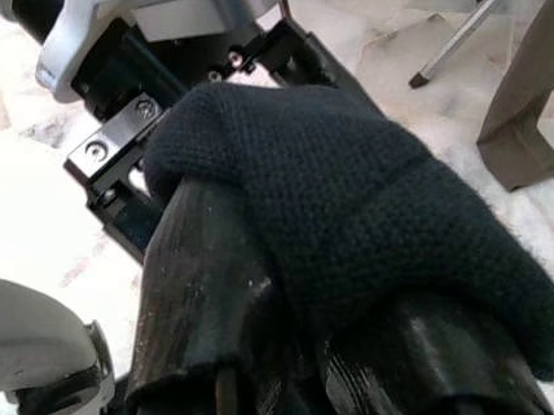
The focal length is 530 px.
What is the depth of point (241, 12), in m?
0.101
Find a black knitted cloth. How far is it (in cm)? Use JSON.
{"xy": [364, 217], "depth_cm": 5.6}
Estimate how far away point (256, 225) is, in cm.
6.0
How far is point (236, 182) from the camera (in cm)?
6.5
